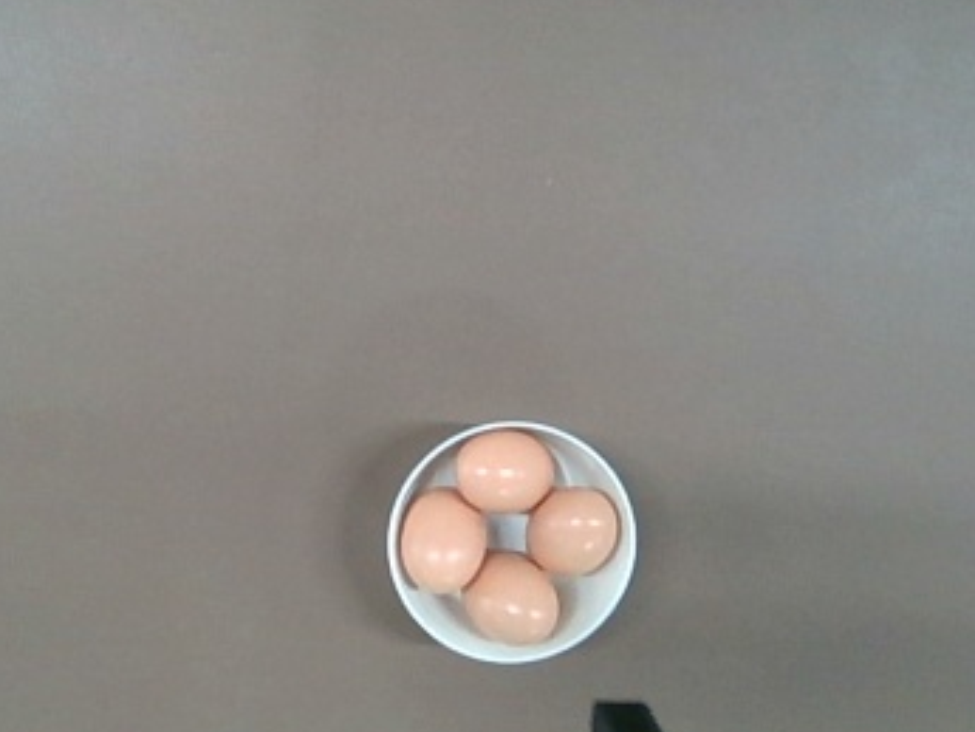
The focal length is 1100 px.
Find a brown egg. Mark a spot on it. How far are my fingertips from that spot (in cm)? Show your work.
Where the fingertips would meet: pixel (279, 725), depth ≈ 16.4 cm
Brown egg: pixel (442, 532), depth ≈ 51.7 cm
Ahead = object depth - fingertip depth = 51.7 - 16.4 = 35.3 cm
Right of the fingertips ≈ 5.4 cm
Down from the fingertips ≈ 3.8 cm
Total distance = √(ahead² + right² + down²) = √(35.3² + 5.4² + 3.8²) = 35.9 cm
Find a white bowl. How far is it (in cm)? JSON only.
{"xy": [586, 597], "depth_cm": 53.5}
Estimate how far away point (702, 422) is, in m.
0.564
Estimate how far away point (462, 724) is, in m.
0.580
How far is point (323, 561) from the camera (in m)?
0.571
